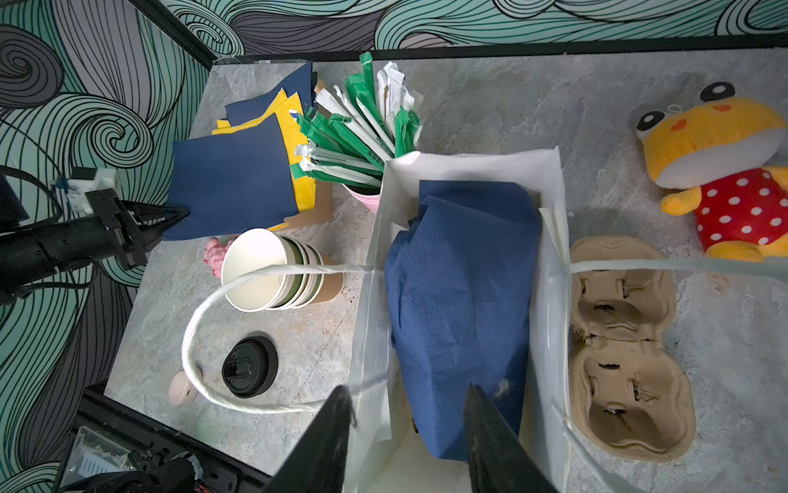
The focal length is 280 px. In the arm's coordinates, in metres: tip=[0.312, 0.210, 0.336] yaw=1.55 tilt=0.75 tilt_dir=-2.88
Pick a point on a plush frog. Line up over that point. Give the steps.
Plush frog: at (716, 171)
Where the gripper would land: (438, 360)
Error right in the image ≈ 0.300 m
Error up in the image ≈ 0.173 m
Image right, in the arm's axes = (cos(yaw), sin(yaw)) = (cos(1.55), sin(1.55)) = (0.021, 1.000)
Image up, in the arm's axes = (-sin(yaw), cos(yaw)) = (-1.000, 0.021)
Move = error right × image right + error up × image up = 0.300 × (0.021, 1.000) + 0.173 × (-1.000, 0.021) = (-0.167, 0.304) m
New position = tip + move = (0.312, 0.210) + (-0.167, 0.304) = (0.145, 0.514) m
Length of the move = √((-0.167)² + 0.304²) = 0.347 m
Lined up before moving (within 0.02 m)? 0.347 ≥ 0.02, so no
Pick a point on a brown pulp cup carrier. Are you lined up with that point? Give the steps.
Brown pulp cup carrier: at (626, 350)
Where the gripper would land: (438, 360)
Error right in the image ≈ 0.183 m
Error up in the image ≈ -0.009 m (measured in the arm's xy plane; from this camera angle, the point appears above the landing spot)
Image right, in the arm's axes = (cos(yaw), sin(yaw)) = (cos(1.55), sin(1.55)) = (0.021, 1.000)
Image up, in the arm's axes = (-sin(yaw), cos(yaw)) = (-1.000, 0.021)
Move = error right × image right + error up × image up = 0.183 × (0.021, 1.000) + (-0.009) × (-1.000, 0.021) = (0.013, 0.183) m
New position = tip + move = (0.312, 0.210) + (0.013, 0.183) = (0.325, 0.393) m
Length of the move = √(0.013² + 0.183²) = 0.183 m
Lined up (within 0.02 m)? 0.183 ≥ 0.02, so no
